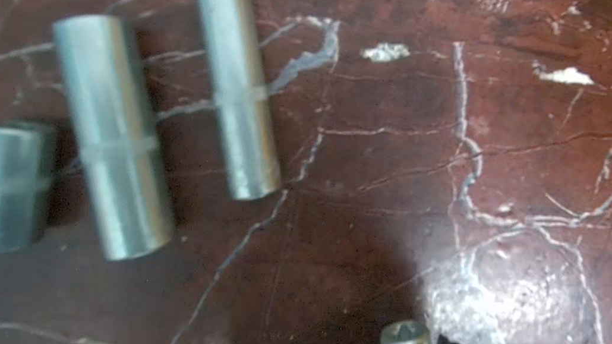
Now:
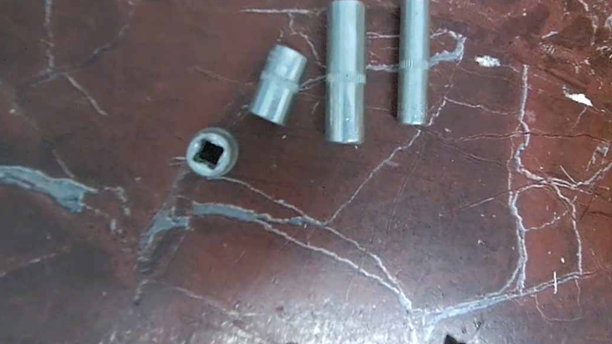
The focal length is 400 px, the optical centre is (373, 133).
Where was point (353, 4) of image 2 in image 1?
[88, 25]
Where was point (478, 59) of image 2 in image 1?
[368, 53]
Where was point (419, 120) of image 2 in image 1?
[259, 186]
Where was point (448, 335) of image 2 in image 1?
out of view
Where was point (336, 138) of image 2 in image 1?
[115, 252]
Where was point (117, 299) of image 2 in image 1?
out of view
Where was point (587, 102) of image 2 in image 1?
[583, 79]
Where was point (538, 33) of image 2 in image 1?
out of view
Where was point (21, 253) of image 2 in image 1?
out of view
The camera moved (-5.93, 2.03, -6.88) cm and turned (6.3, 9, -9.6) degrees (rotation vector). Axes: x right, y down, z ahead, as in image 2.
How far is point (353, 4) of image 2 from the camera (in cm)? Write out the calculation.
Match in image 1: (88, 25)
Lens distortion: small, but non-square pixels can throw off triangulation
Depth ≈ 14.1 cm
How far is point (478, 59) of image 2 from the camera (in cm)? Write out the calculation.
Match in image 1: (368, 53)
Lens distortion: small
Corrected for the turn = (368, 53) rotated by (-6.3, -9, 9.6) degrees = (315, 92)
Disparity in x = 315 - 478 = -163 px
Pixels from centre = 315 - 373 = -58 px
Depth = (focal length · move right - pixels from centre · move ahead) / disparity = (400 · (-5.93) - (-58) · (-6.88)) / (-163) = (-2372 - 399.04) / (-163) = -2771.04 / (-163) = 17.0 cm
